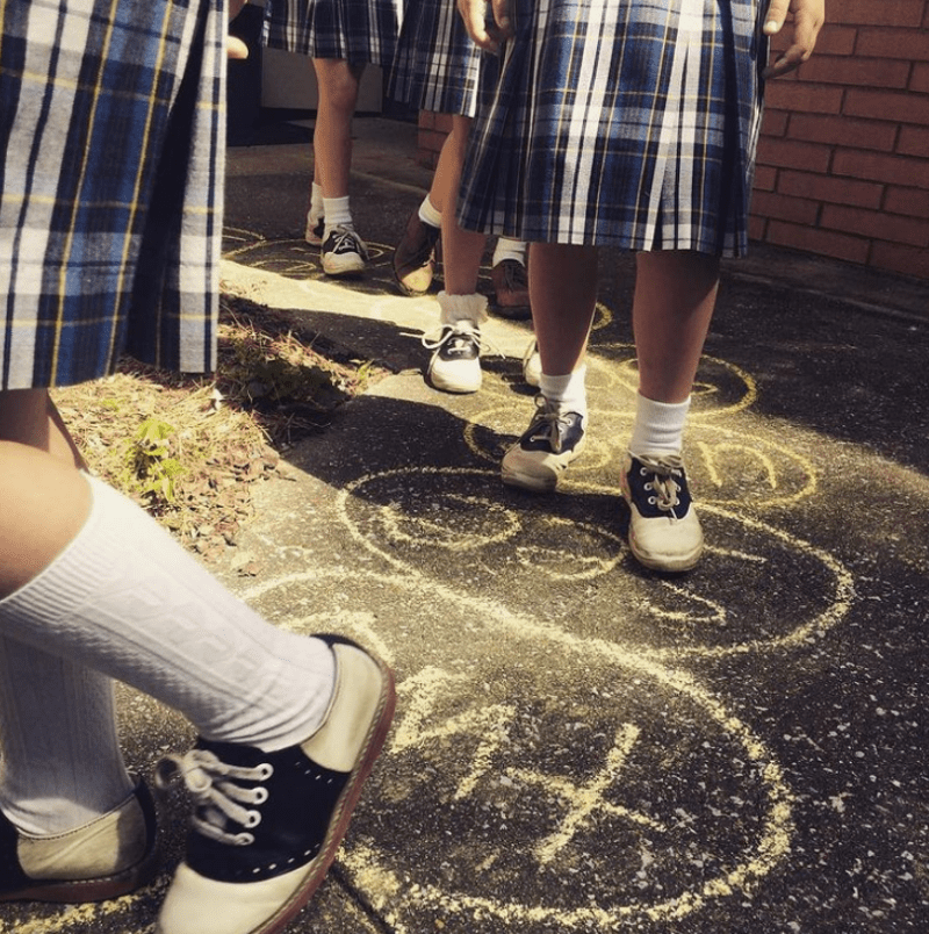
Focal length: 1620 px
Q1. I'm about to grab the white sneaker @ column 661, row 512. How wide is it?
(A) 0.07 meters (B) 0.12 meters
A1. A

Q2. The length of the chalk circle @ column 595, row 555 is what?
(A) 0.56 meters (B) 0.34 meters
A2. A

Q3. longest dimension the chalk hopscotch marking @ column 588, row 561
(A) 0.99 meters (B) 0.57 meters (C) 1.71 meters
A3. B

